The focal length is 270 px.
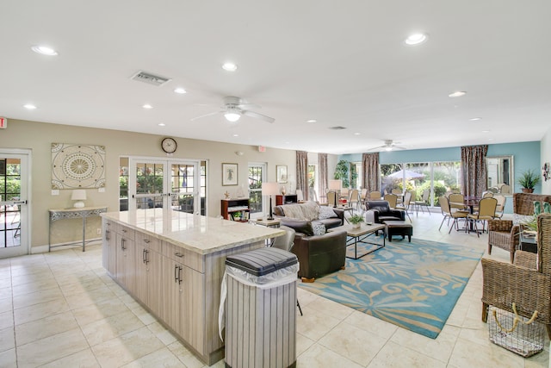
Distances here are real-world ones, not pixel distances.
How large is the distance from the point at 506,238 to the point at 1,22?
6.44 m

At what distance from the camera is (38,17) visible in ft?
5.74

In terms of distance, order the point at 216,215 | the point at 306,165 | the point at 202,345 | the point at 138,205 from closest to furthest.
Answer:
1. the point at 202,345
2. the point at 138,205
3. the point at 216,215
4. the point at 306,165

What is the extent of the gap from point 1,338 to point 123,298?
101 centimetres

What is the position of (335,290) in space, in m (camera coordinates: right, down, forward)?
(0.74, 1.33, 3.34)

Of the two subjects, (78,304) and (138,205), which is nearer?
(78,304)

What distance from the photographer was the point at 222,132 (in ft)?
20.4

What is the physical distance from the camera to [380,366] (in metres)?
2.02

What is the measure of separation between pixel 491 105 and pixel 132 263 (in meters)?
5.28

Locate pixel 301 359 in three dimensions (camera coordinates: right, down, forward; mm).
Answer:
(205, 1371, 2096)

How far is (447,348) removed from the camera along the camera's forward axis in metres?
2.23

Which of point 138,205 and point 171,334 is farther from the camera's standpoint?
point 138,205

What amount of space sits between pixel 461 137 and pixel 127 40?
8143 mm

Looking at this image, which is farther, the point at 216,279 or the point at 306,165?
the point at 306,165

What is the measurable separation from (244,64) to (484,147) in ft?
32.8

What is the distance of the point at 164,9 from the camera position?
5.46 feet

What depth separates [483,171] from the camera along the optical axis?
9172 mm

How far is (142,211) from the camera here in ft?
13.2

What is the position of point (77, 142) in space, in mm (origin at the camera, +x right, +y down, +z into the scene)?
(-3957, -824, 5352)

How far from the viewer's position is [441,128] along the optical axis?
232 inches

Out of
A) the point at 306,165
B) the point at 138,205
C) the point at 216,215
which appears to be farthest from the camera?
the point at 306,165

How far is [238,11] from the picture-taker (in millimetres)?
1703

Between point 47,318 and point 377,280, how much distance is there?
383 centimetres
